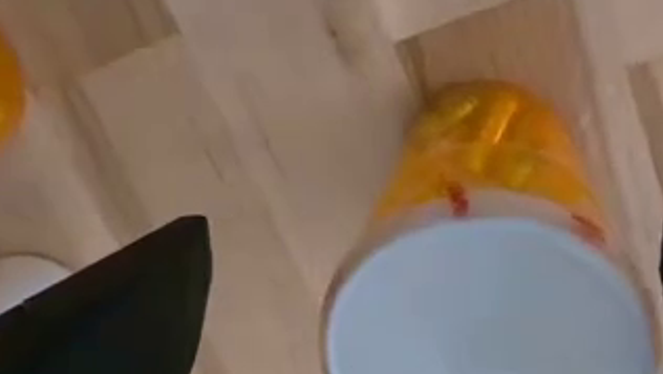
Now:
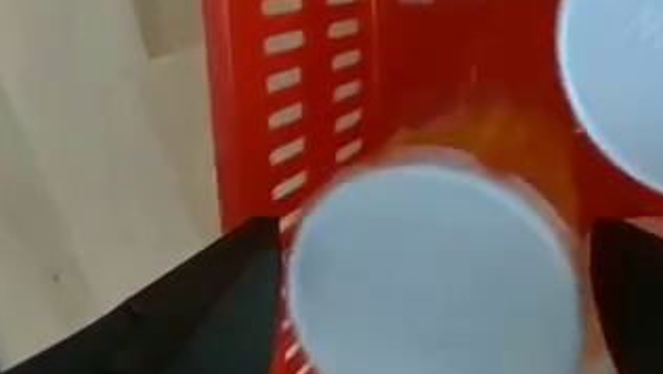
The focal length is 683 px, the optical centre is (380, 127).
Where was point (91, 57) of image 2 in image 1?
out of view
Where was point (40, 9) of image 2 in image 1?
out of view
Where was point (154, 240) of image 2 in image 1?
out of view
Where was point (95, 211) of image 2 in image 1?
out of view
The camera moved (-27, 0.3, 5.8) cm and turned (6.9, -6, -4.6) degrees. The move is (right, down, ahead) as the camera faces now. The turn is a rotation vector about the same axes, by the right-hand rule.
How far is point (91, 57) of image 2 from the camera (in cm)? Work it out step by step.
In image 1: out of view, so can't triangulate
Depth ≈ 18.7 cm
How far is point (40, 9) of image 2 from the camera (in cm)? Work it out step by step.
In image 1: out of view, so can't triangulate
Depth ≈ 18.8 cm
